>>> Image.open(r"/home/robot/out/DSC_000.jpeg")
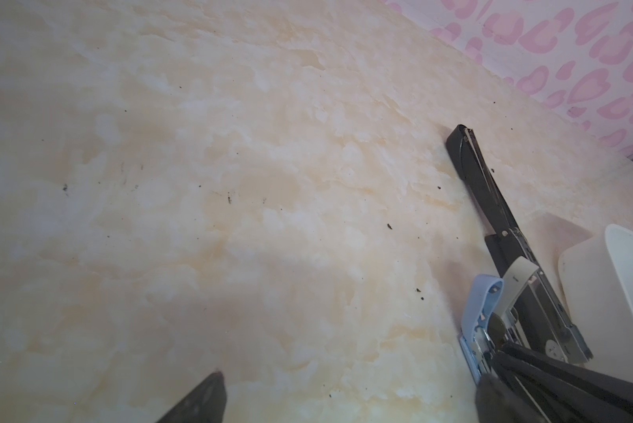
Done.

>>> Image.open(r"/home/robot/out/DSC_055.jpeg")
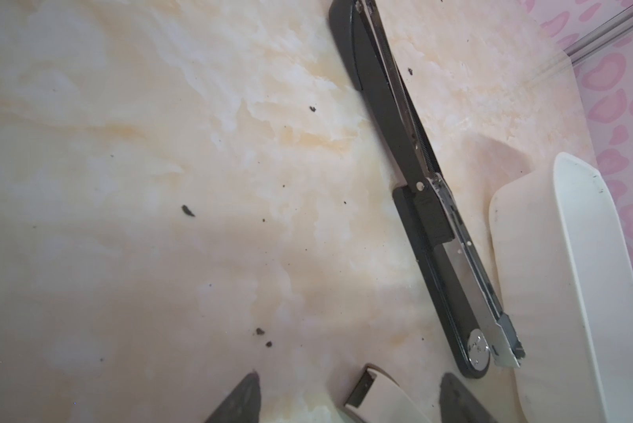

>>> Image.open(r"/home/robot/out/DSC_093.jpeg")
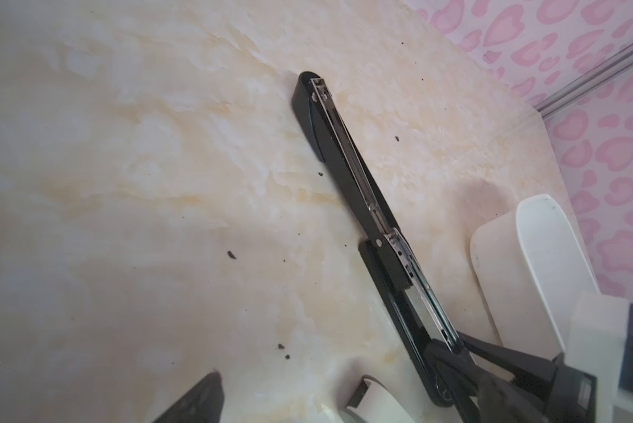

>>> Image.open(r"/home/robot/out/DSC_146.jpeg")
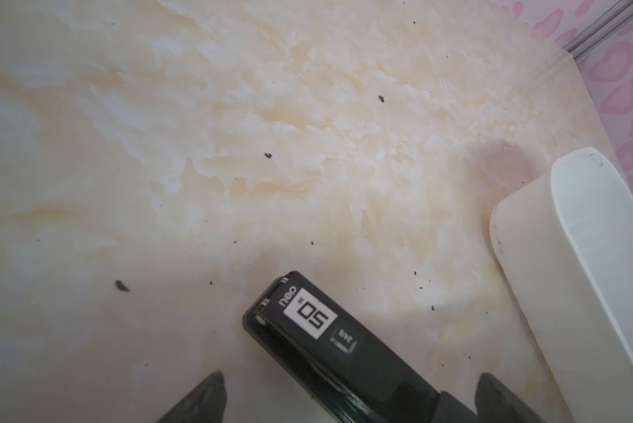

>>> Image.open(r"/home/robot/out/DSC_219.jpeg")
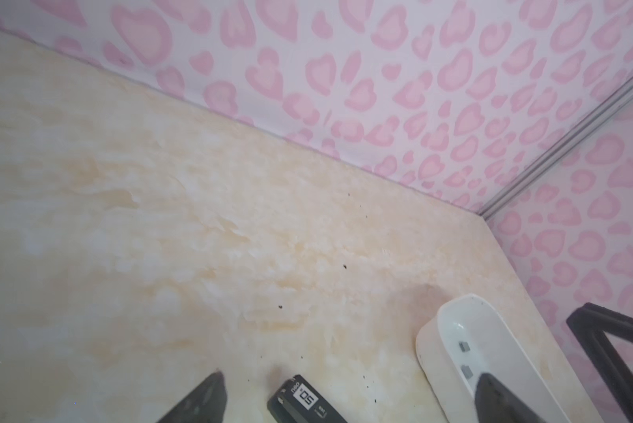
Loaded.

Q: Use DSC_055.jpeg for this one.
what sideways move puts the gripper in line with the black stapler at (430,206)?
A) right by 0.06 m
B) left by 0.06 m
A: A)
